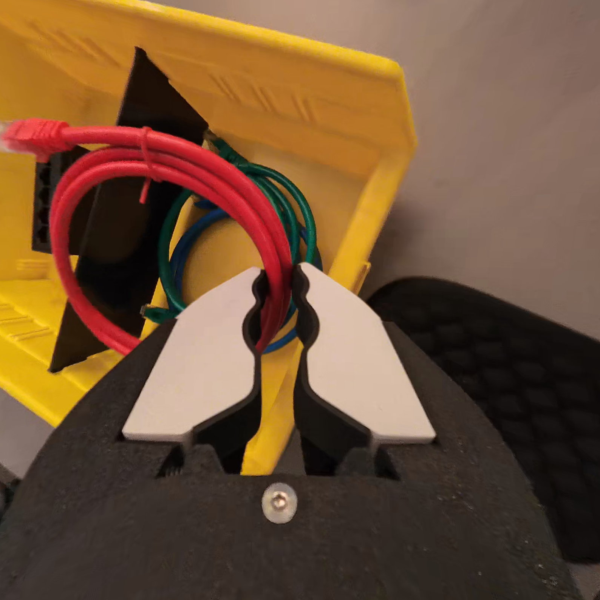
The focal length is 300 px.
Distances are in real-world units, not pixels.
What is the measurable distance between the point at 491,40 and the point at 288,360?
0.778 feet

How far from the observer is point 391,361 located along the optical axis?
0.273ft

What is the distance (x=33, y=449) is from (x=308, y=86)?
43.8 cm

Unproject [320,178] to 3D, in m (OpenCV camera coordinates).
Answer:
(0.014, -0.086, 0.211)

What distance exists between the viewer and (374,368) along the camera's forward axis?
0.265 feet

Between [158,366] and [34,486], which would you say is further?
[158,366]

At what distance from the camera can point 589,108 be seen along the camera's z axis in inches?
6.76

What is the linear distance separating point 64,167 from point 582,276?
0.342m

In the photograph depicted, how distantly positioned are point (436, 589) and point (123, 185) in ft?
0.702

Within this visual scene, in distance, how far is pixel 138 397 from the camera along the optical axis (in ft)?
0.226

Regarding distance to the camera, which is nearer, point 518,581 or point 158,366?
point 518,581

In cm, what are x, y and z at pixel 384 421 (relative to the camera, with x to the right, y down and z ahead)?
(1.8, 2.6, 6.9)

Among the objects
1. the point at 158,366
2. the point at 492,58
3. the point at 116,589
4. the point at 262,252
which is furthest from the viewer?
the point at 492,58

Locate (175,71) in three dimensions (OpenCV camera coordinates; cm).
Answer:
(-7.0, -12.7, 16.0)

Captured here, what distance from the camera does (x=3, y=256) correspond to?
9.78 inches

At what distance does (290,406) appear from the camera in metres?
0.187

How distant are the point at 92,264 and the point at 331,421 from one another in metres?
0.182

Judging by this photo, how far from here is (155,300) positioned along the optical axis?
0.247m

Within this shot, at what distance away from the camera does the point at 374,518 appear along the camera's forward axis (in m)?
0.050

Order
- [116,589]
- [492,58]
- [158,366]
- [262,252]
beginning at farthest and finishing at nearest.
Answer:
[492,58]
[262,252]
[158,366]
[116,589]

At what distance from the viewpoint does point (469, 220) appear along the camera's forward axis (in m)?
0.193

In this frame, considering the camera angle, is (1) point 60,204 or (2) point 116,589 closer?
(2) point 116,589
